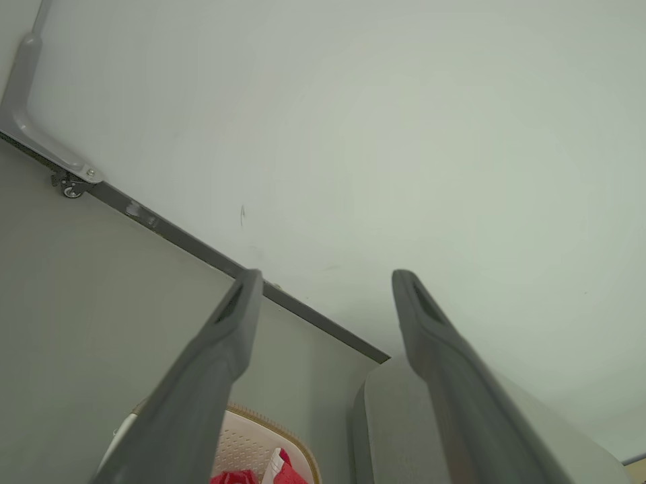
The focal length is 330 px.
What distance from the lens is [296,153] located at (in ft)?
2.42

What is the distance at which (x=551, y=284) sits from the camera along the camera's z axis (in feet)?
2.97

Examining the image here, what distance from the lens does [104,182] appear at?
763mm

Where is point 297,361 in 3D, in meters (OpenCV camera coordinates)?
(-0.068, 0.324, 0.868)

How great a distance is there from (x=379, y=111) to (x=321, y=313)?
1.933ft

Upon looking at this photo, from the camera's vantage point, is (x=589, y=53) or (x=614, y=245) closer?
(x=589, y=53)

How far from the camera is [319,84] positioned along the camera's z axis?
2.183 ft

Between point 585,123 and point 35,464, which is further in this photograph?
point 585,123

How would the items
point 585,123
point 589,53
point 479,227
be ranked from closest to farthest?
1. point 589,53
2. point 585,123
3. point 479,227

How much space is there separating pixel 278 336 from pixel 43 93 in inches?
29.49

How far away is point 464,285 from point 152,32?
3.085ft

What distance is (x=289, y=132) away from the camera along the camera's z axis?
2.342ft

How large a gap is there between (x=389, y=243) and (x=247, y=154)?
0.41 m

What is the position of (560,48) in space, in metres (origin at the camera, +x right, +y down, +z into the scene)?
(0.452, -0.372, 0.601)

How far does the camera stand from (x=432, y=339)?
74mm

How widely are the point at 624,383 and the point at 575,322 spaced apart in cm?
50.1

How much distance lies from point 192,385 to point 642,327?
1460 mm

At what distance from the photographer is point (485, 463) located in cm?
4.9

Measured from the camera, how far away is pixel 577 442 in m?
0.74

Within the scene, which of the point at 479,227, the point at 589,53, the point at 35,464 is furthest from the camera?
the point at 479,227

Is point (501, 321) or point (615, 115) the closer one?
point (615, 115)

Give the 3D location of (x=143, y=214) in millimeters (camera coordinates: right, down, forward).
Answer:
(-436, -68, 804)

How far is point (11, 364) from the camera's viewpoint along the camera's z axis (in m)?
0.46
